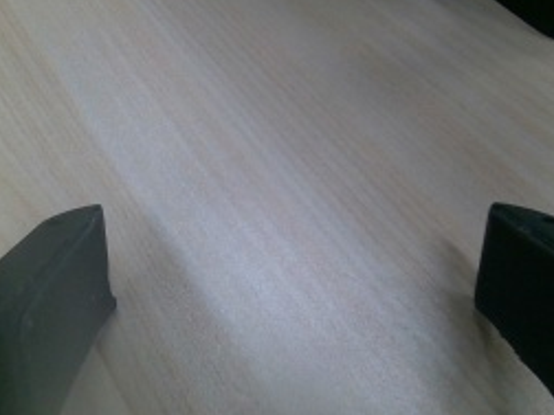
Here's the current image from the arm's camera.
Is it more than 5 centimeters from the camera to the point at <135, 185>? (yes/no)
yes
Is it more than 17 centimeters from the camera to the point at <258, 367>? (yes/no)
no
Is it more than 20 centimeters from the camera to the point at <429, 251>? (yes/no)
no
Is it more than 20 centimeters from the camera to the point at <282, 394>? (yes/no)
no
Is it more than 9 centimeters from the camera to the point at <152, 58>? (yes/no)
yes
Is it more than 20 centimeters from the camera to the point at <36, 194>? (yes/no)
no
